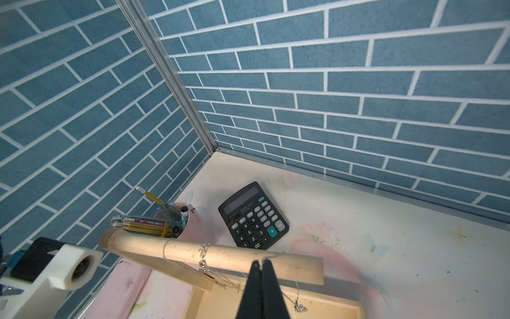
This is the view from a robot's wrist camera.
- What does the black calculator seen at column 257, row 226 measure across? Reply in plain English.
- I'd put it at 12.0 centimeters.
- At what distance from the camera does the black calculator seen at column 257, row 226 appear? Reply in plain English.
- 41.6 centimeters.
